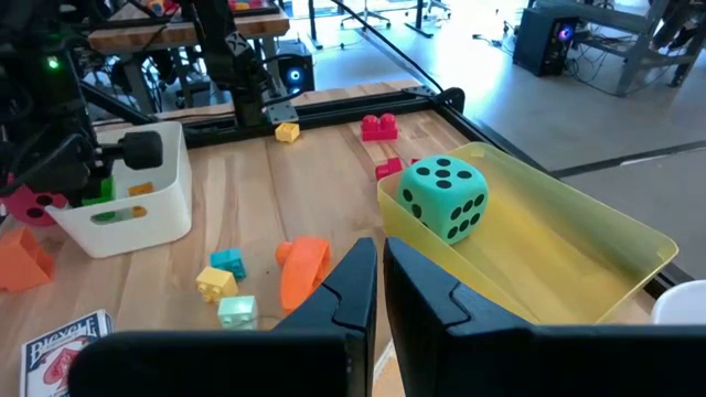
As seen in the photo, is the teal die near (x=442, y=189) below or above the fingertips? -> Above.
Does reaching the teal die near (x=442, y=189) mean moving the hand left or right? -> Right.
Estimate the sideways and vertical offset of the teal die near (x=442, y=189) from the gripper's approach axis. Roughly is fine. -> Right by 9 centimeters / down by 7 centimeters.
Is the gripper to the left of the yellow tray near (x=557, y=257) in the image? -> Yep.
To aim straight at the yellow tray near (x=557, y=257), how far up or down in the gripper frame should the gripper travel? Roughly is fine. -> Down by 16 centimeters.
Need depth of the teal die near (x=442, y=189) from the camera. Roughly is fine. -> About 39 centimeters.
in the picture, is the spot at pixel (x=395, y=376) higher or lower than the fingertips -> Lower.
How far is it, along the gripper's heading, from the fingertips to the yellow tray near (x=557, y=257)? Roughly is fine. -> About 27 centimeters.
